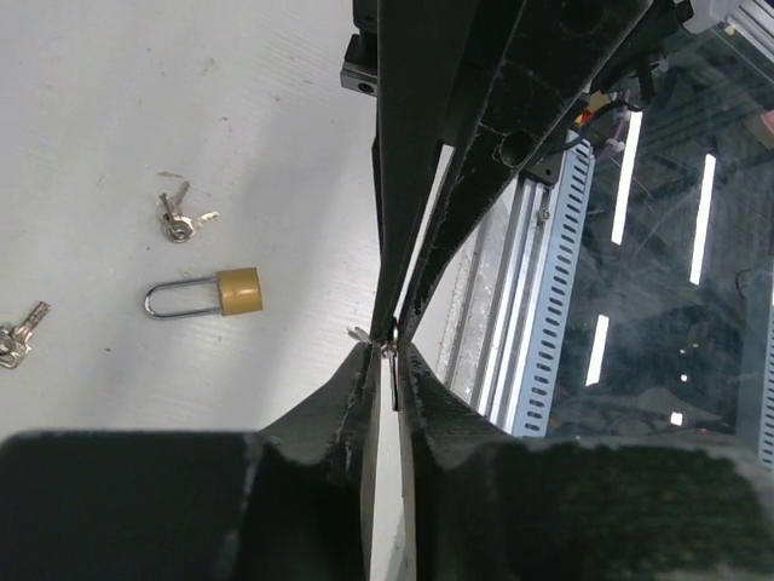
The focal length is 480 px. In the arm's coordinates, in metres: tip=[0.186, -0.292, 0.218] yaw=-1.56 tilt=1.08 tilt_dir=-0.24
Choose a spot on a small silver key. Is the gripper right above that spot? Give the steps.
Small silver key: pixel (15, 338)
Where the gripper would land: (271, 359)
Offset right in the picture ≈ -0.148 m
Offset up in the picture ≈ 0.010 m
Picture right, in the arm's axes = (cos(yaw), sin(yaw)) = (cos(-1.56), sin(-1.56)) = (0.011, -1.000)
Picture up, in the arm's axes = (-sin(yaw), cos(yaw)) = (1.000, 0.011)
Move = offset right · picture right + offset up · picture up = -0.148 · (0.011, -1.000) + 0.010 · (1.000, 0.011) = (0.008, 0.148) m
New position = tip + move = (0.186, -0.292) + (0.008, 0.148) = (0.194, -0.144) m
Length of the move = √(0.008² + 0.148²) = 0.148 m
Lined up (within 0.02 m)? 0.148 ≥ 0.02, so no
